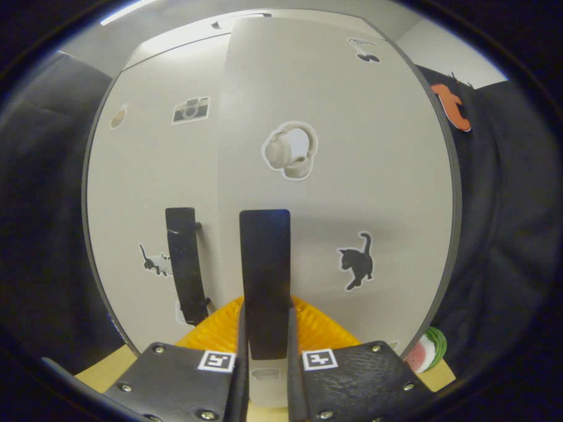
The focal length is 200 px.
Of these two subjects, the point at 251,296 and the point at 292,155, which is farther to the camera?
the point at 292,155

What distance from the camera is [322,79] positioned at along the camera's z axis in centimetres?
16.0

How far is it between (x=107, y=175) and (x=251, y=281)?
0.245m

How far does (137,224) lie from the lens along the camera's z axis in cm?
18.1

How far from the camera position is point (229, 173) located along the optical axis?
16.8 centimetres

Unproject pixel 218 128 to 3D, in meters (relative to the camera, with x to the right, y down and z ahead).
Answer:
(-0.061, -0.093, 0.171)

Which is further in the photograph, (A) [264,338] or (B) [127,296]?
(B) [127,296]

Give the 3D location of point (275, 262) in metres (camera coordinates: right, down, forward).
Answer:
(-0.004, 0.037, 0.122)

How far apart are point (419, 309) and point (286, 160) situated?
0.247 metres

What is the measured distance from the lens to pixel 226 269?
17.1 centimetres

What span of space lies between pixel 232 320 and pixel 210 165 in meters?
0.148

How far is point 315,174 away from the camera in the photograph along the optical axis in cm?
16.3

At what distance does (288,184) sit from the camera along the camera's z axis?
164 mm

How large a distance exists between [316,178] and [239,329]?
5.48 inches

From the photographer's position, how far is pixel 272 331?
0.387 ft

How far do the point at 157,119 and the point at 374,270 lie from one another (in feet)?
1.002

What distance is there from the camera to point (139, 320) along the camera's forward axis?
18.0cm

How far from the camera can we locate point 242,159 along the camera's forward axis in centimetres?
16.6

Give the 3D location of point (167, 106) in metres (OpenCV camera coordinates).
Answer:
(-0.136, -0.148, 0.180)

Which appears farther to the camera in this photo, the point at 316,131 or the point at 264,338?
the point at 316,131

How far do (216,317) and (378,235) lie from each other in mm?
150
